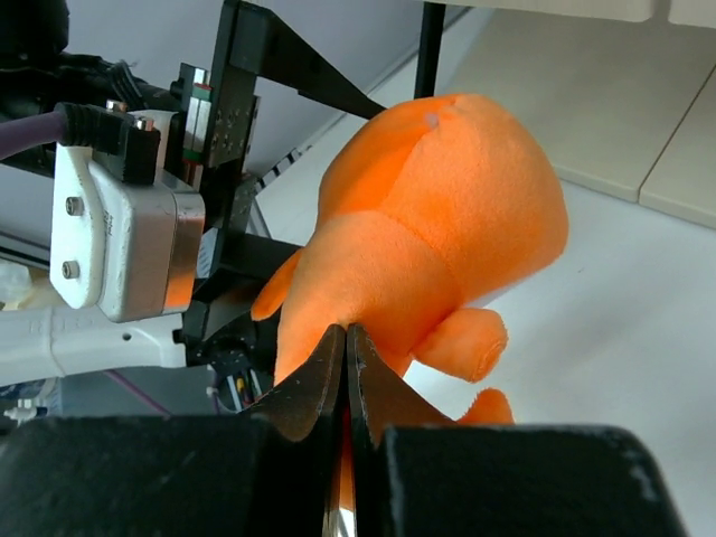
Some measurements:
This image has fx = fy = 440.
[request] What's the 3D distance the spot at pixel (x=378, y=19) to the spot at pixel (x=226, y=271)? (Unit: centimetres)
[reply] Roughly 51.6 centimetres.
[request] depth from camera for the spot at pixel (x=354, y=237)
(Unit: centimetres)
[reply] The depth is 15.7 centimetres.
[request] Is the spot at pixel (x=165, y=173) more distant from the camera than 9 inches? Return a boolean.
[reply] False
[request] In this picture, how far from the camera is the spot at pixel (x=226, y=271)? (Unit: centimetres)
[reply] Close to 21.7 centimetres.
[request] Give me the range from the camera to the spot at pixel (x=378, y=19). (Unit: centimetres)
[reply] It's about 59.1 centimetres away.
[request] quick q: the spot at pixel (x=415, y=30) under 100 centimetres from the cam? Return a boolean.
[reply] True
